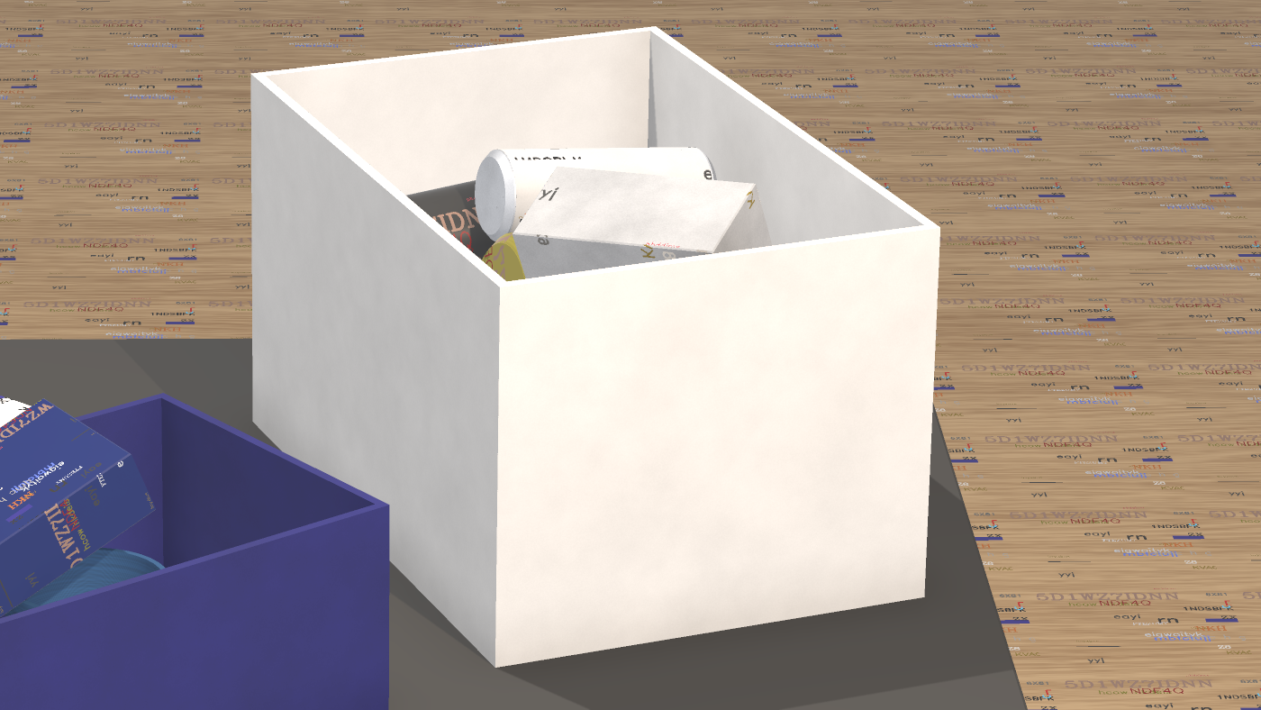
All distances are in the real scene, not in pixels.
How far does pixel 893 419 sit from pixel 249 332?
218.8cm

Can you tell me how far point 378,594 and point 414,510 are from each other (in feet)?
0.575

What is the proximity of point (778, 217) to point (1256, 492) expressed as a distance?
1.740 meters

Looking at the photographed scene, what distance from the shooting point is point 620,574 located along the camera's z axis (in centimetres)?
295.2

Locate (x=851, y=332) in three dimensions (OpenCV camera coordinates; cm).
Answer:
(12.0, -1.3, 295.9)

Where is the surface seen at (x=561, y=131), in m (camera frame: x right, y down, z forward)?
(-0.042, -0.135, 3.273)

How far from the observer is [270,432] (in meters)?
3.235

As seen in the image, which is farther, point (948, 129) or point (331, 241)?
point (948, 129)

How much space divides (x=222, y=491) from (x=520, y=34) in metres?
3.064

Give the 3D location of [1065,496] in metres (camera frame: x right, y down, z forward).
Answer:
(0.383, 0.124, 4.786)

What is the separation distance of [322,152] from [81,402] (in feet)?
0.959

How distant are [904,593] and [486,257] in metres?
0.307

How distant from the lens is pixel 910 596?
303.6 cm

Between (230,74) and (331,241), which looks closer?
(331,241)

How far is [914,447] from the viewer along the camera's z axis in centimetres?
300.2

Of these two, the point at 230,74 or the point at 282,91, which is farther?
the point at 230,74

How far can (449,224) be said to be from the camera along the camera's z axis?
314.1 centimetres

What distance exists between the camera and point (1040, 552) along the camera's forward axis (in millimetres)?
4667

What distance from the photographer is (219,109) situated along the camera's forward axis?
18.772ft

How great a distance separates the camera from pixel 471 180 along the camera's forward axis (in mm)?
3260

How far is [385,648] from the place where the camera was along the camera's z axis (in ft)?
9.410
